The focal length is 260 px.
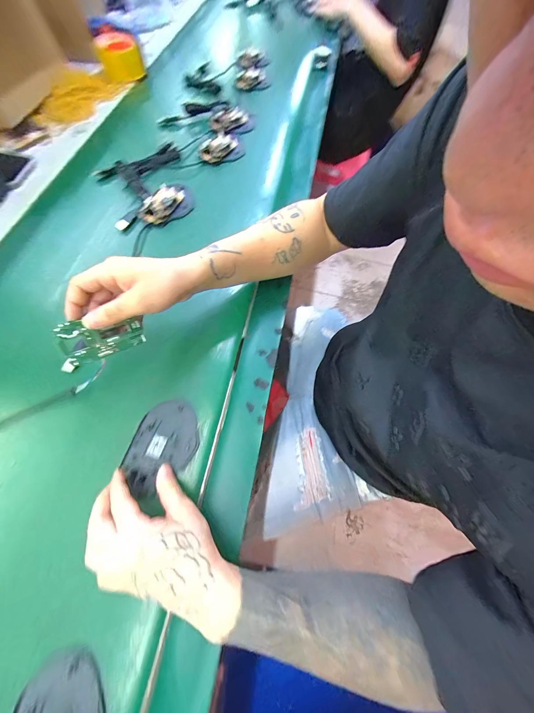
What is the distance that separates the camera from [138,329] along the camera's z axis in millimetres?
299

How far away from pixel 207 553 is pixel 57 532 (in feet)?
0.594

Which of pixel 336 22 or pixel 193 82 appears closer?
pixel 193 82

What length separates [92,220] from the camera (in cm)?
43.7

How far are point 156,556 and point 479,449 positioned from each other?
259 millimetres

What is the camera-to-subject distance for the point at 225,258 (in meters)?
0.299

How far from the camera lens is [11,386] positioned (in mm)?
335

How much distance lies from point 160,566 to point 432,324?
31.1 centimetres

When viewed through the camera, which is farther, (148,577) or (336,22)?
(336,22)

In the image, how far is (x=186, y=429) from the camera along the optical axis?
1.047ft

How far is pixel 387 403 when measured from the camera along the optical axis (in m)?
0.296

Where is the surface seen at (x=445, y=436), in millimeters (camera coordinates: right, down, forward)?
(134, 60, 192)

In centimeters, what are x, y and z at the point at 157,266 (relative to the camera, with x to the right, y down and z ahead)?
(-11.6, -9.6, 27.3)

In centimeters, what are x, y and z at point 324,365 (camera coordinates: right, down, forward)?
(10.9, 1.6, 48.2)

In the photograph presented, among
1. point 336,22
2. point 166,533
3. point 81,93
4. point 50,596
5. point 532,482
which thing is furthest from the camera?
point 336,22

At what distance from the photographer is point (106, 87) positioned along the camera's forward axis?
23.87 inches

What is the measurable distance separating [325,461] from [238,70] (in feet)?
3.103

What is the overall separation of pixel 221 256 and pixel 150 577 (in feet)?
1.029

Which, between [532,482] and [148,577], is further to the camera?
[148,577]

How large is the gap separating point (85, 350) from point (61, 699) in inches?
12.13

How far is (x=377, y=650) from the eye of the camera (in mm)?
210

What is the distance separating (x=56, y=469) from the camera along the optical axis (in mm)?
297

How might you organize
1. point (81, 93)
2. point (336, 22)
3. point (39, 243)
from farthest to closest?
1. point (336, 22)
2. point (81, 93)
3. point (39, 243)
